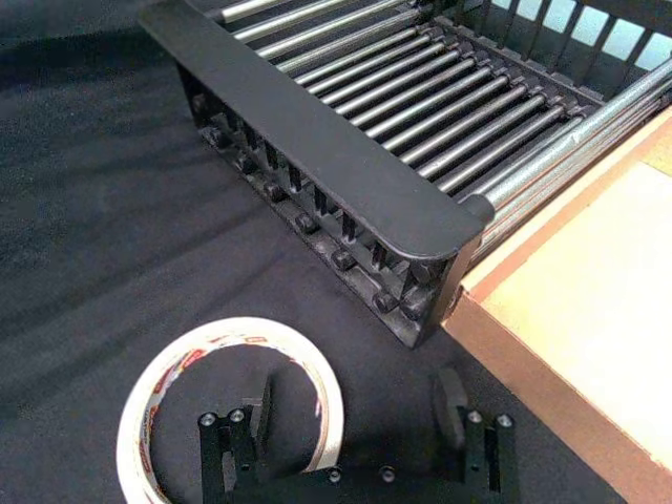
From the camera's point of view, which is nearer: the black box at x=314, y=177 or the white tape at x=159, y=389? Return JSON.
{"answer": "black box"}
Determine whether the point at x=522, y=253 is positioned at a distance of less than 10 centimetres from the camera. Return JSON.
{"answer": false}
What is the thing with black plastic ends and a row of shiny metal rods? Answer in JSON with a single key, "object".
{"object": "a rack or basket, like a dish drainer"}
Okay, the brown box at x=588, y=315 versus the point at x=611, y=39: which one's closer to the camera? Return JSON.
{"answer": "brown box at x=588, y=315"}
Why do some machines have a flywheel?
A flywheel stores spinning energy, which helps keep the machine's speed steady.
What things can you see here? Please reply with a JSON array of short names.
["roll of tape", "black rack with metal rods", "cardboard box", "black cloth", "gripper"]
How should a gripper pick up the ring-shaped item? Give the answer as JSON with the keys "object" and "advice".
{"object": "roll of tape", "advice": "Put one finger inside the hole and the other outside, then pinch the wall of the ring gently and lift straight up."}
